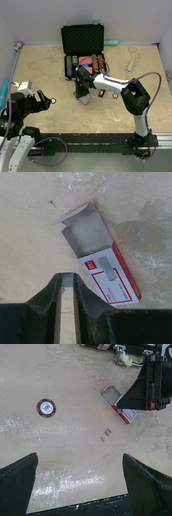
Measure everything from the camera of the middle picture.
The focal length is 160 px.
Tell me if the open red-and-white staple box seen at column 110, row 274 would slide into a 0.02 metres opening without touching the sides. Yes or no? No
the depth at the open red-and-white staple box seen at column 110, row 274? 15 centimetres
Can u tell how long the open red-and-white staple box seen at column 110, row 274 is 11 centimetres
